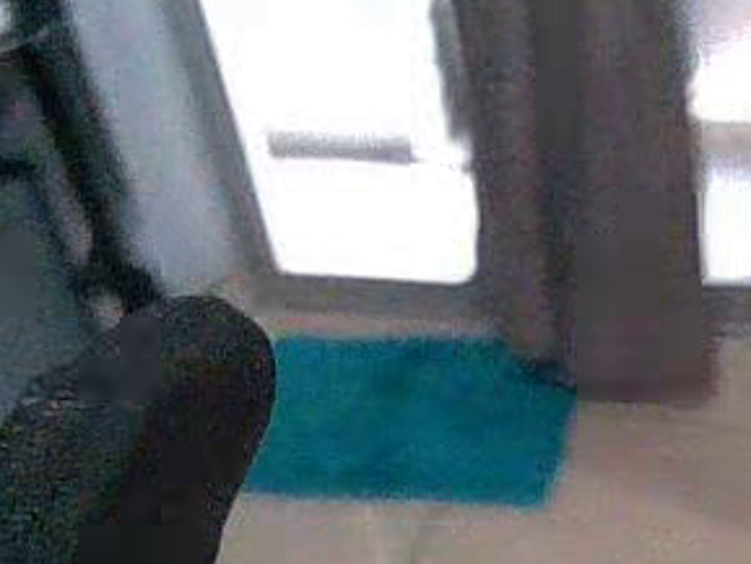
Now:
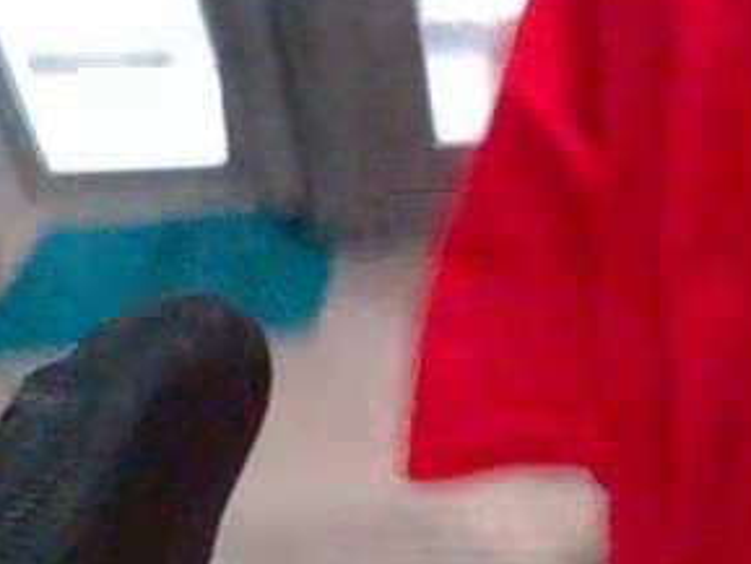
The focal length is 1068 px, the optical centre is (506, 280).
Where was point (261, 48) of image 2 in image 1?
[517, 174]
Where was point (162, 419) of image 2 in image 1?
on the gripper
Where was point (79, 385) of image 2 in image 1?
on the gripper
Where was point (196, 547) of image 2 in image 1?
on the gripper
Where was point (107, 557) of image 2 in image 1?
on the gripper
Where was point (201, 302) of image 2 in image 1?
on the gripper
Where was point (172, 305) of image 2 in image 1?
on the gripper
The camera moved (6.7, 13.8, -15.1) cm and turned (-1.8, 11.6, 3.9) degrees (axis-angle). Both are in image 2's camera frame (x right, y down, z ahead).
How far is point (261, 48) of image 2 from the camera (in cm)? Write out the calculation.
Same point in image 1: (517, 174)
Lens distortion: small
With the camera's turn undone = (517, 174) rotated by (1.8, -11.6, -3.9) degrees = (289, 144)
Shift in y = 144 - 48 = 96 px
Pixels from centre = 144 - 280 = -136 px
Depth = (focal length · move down - pixels from centre · move ahead) / shift = (1068 · 13.8 - (-136) · (-15.1)) / 96 = (14738.4 - 2053.6) / 96 = 12684.8 / 96 = 132.1 cm
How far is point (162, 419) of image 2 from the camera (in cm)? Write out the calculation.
Same point in image 1: it moves with the camera, so can't triangulate
Estimated depth ≈ 7.7 cm
